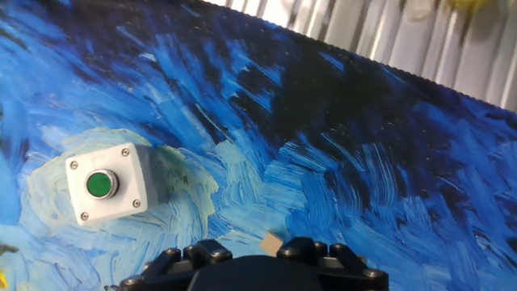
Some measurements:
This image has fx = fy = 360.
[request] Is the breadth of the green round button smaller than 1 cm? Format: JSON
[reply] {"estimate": false}
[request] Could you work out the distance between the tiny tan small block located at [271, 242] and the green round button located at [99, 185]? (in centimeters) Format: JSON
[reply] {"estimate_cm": 18.3}
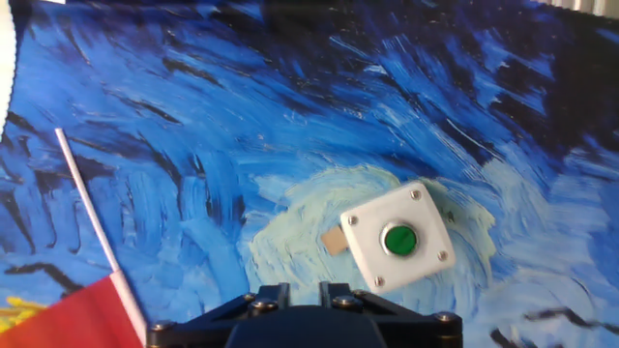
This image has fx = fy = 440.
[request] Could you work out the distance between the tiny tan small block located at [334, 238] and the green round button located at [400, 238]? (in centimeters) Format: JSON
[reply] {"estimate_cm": 9.0}
